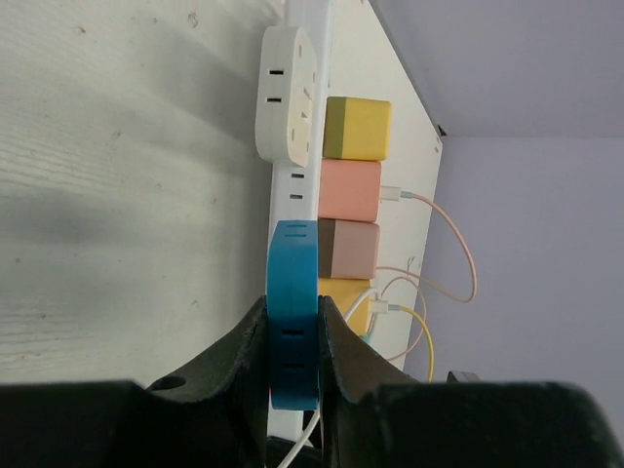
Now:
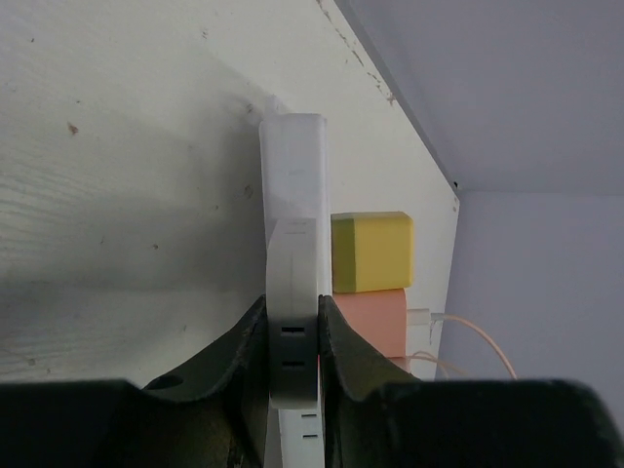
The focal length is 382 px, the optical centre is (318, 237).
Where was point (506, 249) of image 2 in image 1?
[488, 193]
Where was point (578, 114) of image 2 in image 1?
[554, 25]
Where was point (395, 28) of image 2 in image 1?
out of view
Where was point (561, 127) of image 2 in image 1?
[538, 44]
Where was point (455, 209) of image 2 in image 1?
[438, 150]
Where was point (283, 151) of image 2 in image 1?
out of view
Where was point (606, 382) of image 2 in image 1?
[579, 320]
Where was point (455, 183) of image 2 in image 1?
[439, 127]
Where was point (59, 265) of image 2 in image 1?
out of view
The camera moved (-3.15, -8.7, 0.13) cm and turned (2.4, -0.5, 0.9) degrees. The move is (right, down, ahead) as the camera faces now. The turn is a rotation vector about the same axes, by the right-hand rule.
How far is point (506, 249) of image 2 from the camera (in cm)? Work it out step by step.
Match in image 1: (488, 193)
Lens distortion: small
With the camera's turn undone = (488, 193) rotated by (-2.4, 0.5, -0.9) degrees = (491, 206)
Parallax in y = 206 - 249 = -43 px
Pixels from centre = 206 - 237 = -31 px
Depth = (focal length · move down - pixels from centre · move ahead) / parallax = (382 · (-8.7) - (-31) · 0.13) / (-43) = (-3323.4 - (-4.03)) / (-43) = -3319.37 / (-43) = 77.2 cm
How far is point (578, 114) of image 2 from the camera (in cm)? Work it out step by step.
Match in image 1: (554, 25)
Lens distortion: small
With the camera's turn undone = (554, 25) rotated by (-2.4, 0.5, -0.9) degrees = (550, 41)
Parallax in y = 41 - 114 = -73 px
Pixels from centre = 41 - 237 = -196 px
Depth = (focal length · move down - pixels from centre · move ahead) / parallax = (382 · (-8.7) - (-196) · 0.13) / (-73) = (-3323.4 - (-25.48)) / (-73) = -3297.92 / (-73) = 45.2 cm
